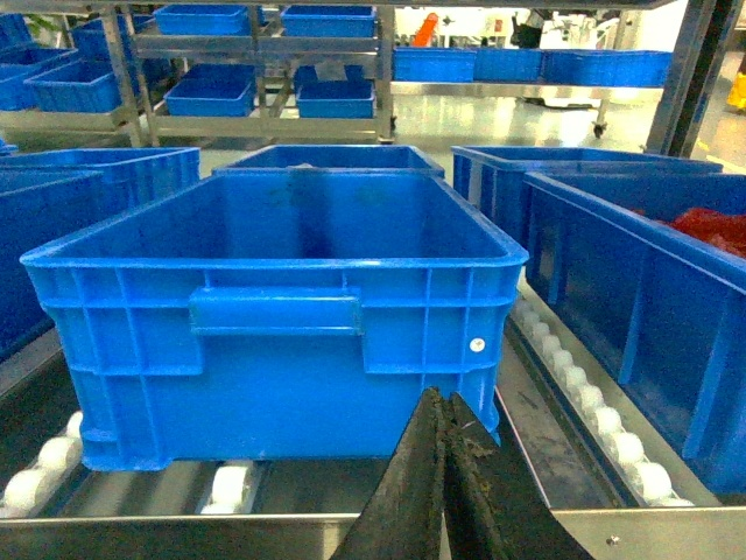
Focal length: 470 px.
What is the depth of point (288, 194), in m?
0.676
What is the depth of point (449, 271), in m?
0.290
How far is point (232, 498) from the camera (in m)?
0.335
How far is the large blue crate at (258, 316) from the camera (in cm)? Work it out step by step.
Physical size ≈ 29.6 cm
Edge pixels: (57, 328), (512, 303)
Size in pixels = sqrt((512 - 57)^2 + (328 - 303)^2) = 456 px
Distance from the camera = focal length * physical size / size in pixels = 470 * 29.6 / 456 = 30.5 cm
